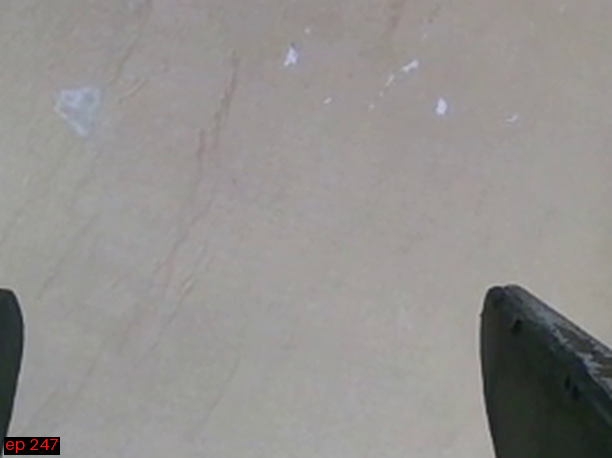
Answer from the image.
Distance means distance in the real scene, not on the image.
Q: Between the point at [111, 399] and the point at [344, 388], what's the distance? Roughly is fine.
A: roughly 9 centimeters
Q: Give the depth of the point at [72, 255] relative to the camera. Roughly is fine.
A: roughly 34 centimeters
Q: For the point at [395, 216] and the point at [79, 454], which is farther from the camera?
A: the point at [395, 216]
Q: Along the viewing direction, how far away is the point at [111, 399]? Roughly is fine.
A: roughly 35 centimeters
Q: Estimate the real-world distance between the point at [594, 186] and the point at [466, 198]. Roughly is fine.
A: roughly 7 centimeters
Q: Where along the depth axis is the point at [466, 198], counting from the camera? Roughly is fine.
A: roughly 41 centimeters
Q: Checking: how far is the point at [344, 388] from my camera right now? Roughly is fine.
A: roughly 39 centimeters
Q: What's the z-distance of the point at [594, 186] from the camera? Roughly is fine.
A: roughly 45 centimeters
